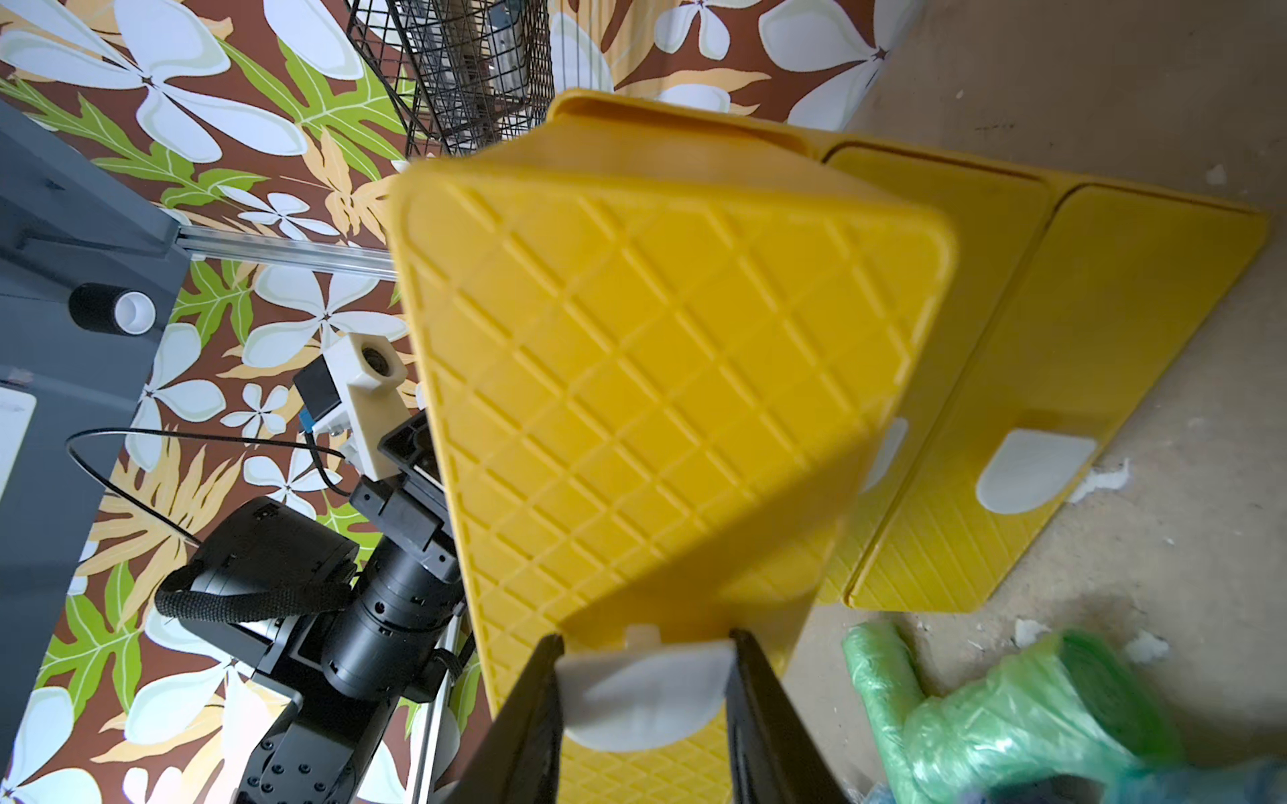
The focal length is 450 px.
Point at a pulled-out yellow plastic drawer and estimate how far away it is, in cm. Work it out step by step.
Pixel: (672, 299)
Opposite edges: (430, 415), (922, 345)
Size in pixels = sqrt((922 - 430)**2 + (415 - 345)**2) = 497 px
Actual size ~ 7.4 cm
Distance from the camera = focal length * actual size / size in pixels = 450 * 7.4 / 497 = 6.7 cm
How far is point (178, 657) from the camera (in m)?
0.638
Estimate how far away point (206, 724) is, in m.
0.625
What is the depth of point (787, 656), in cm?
10.4
